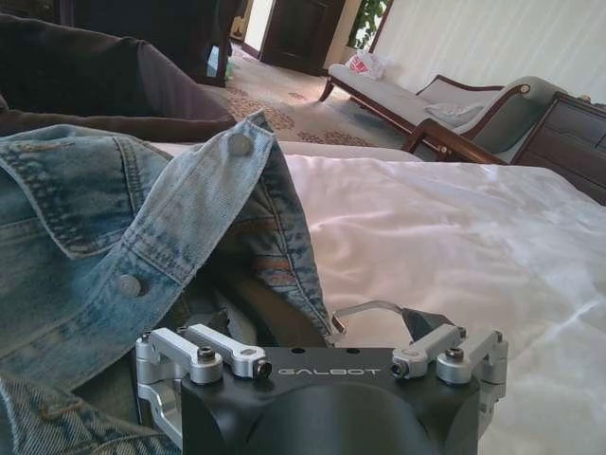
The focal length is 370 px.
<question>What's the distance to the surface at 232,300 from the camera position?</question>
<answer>31.6 centimeters.</answer>
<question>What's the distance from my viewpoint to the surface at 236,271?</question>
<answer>32.6 centimeters.</answer>
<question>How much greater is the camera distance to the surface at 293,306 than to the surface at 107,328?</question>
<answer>5.8 centimeters.</answer>
